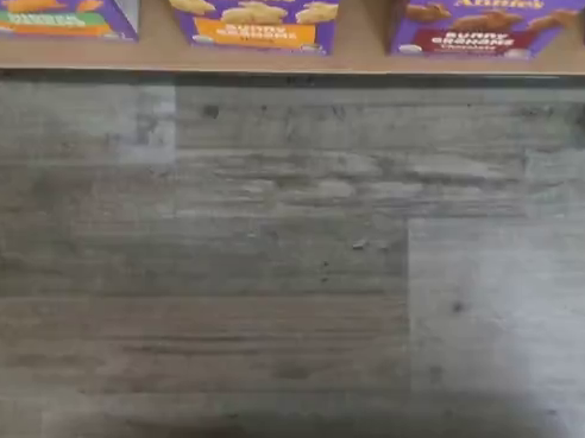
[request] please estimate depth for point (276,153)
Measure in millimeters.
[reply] 769 mm
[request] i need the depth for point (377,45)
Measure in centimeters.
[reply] 71.1 cm
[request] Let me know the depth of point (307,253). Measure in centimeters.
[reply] 75.9 cm
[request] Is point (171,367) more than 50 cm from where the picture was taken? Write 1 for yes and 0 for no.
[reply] 1
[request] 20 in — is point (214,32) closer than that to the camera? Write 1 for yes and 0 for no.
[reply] 0
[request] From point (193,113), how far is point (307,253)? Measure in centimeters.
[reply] 19.3 cm
